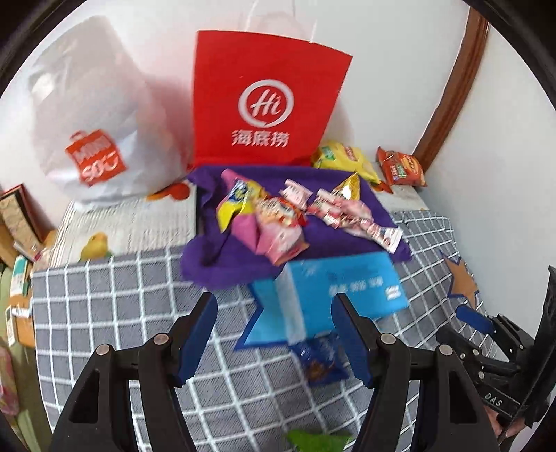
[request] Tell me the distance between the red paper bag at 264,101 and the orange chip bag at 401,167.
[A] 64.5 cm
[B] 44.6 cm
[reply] [B] 44.6 cm
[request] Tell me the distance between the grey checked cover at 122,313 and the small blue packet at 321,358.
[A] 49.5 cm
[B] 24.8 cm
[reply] [B] 24.8 cm
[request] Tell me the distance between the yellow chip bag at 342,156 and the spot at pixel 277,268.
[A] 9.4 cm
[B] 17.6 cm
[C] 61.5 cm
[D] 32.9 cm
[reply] [D] 32.9 cm
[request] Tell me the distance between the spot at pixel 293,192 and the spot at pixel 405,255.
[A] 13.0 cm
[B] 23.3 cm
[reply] [B] 23.3 cm
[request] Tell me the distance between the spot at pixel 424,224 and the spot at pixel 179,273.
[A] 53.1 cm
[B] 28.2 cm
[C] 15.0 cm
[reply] [A] 53.1 cm
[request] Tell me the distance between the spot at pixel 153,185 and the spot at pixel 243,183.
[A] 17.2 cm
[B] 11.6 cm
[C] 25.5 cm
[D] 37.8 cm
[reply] [A] 17.2 cm
